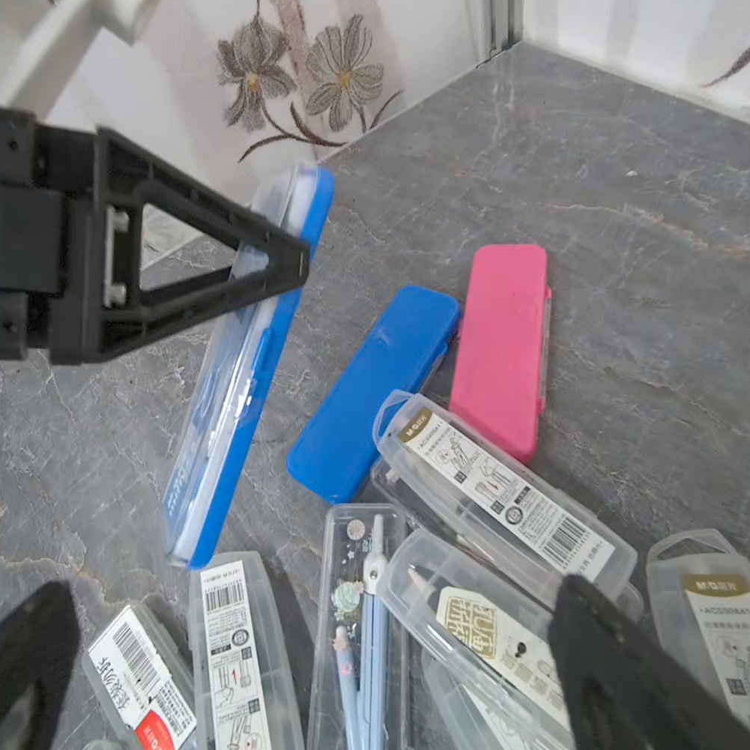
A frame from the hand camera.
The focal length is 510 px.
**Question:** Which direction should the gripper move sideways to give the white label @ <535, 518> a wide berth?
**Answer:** Left

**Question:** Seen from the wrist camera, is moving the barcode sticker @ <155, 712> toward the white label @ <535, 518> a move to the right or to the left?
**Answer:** Right

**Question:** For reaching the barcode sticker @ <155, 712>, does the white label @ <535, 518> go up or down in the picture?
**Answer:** Down

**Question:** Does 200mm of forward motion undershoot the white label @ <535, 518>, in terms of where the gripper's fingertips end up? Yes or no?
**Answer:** No

